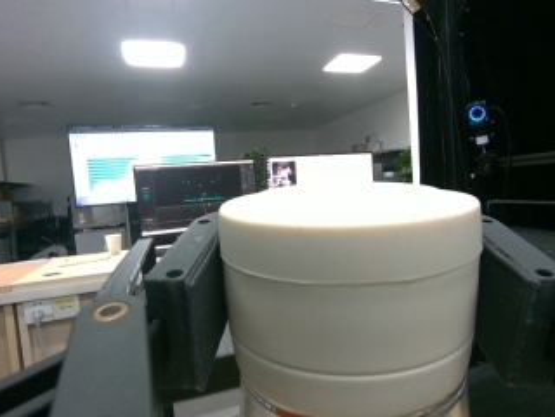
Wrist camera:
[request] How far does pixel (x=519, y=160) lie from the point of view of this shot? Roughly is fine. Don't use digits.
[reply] one hundred nine centimetres
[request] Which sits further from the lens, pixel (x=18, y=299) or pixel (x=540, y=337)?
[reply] pixel (x=18, y=299)
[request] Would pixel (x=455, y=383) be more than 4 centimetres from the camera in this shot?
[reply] yes
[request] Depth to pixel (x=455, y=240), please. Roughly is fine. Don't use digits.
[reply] seven centimetres
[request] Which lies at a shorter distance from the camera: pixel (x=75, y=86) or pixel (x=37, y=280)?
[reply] pixel (x=37, y=280)
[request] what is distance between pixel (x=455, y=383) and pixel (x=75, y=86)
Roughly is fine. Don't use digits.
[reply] four hundred ninety-three centimetres
